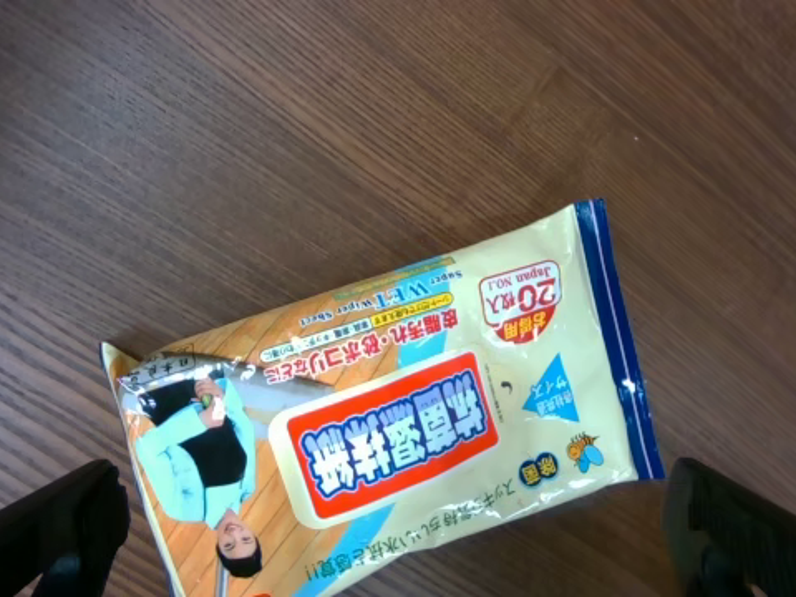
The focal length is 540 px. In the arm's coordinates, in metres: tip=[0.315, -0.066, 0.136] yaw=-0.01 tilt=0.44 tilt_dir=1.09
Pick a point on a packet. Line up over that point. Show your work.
Packet: at (415, 407)
Where the gripper would land: (329, 367)
Offset right in the picture ≈ 0.035 m
Offset up in the picture ≈ -0.017 m
Picture right, in the arm's axes = (cos(yaw), sin(yaw)) = (cos(-0.01), sin(-0.01)) = (1.000, -0.010)
Picture up, in the arm's axes = (-sin(yaw), cos(yaw)) = (0.010, 1.000)
Move = offset right × picture right + offset up × picture up = 0.035 × (1.000, -0.010) + (-0.017) × (0.010, 1.000) = (0.035, -0.017) m
Target = tip + move = (0.315, -0.066) + (0.035, -0.017) = (0.350, -0.083) m
Distance to move = √(0.035² + (-0.017)²) = 0.039 m
Already lined up (within 0.02 m)? 0.039 ≥ 0.02, so no
